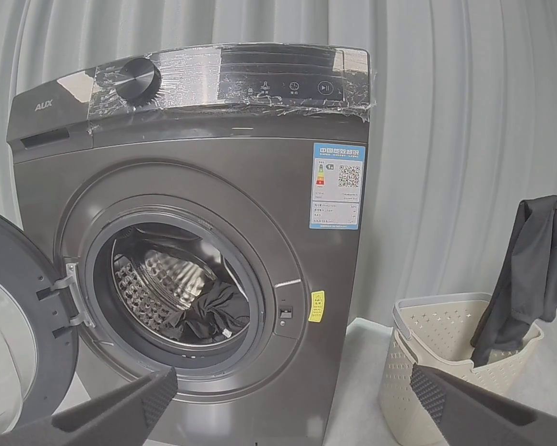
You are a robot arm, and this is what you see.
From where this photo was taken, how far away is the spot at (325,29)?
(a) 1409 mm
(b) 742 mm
(b) 742 mm
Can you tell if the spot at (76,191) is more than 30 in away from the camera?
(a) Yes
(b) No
(b) No
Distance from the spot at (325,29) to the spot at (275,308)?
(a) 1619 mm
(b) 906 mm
(b) 906 mm
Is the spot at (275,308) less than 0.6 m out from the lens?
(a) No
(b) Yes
(b) Yes
